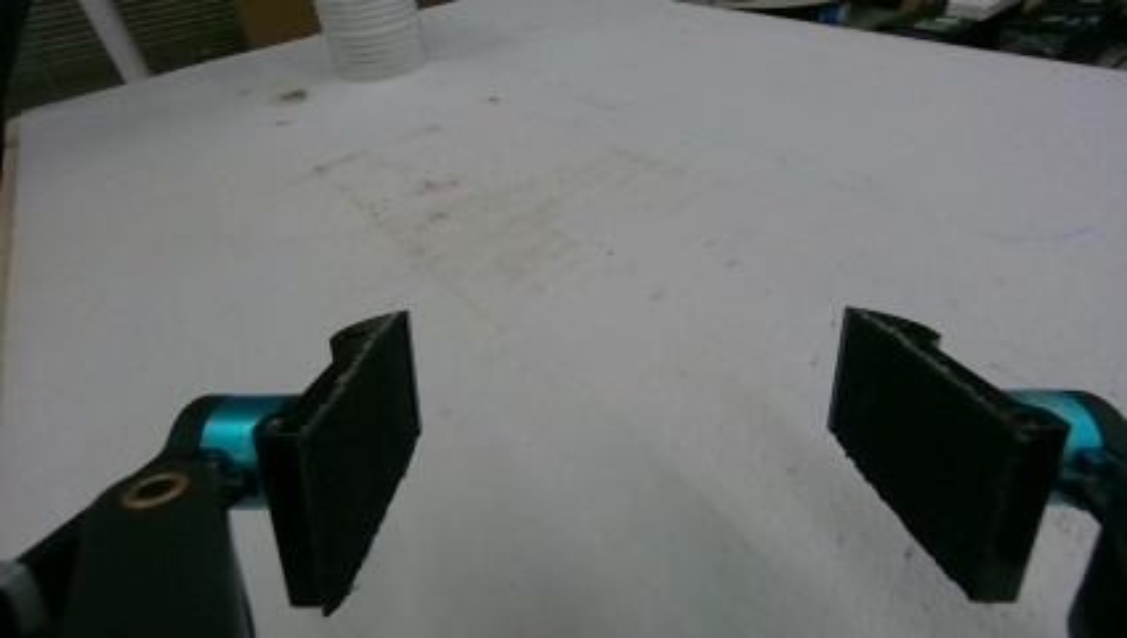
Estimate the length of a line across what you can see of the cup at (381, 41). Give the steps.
True size ≈ 6.5 cm
Opposite edges: (328, 41), (421, 41)
Size in pixels = 421 − 328 = 93 px
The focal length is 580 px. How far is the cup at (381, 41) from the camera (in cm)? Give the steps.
Depth = focal length × true size ÷ size in pixels = 580 × 6.5 ÷ 93 = 40.5 cm
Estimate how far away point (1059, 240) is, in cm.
20.0
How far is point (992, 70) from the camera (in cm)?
32.3
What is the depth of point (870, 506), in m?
0.132
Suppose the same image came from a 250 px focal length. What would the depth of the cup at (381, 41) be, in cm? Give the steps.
Depth = focal length × true size ÷ size in pixels = 250 × 6.5 ÷ 93 = 17.5 cm
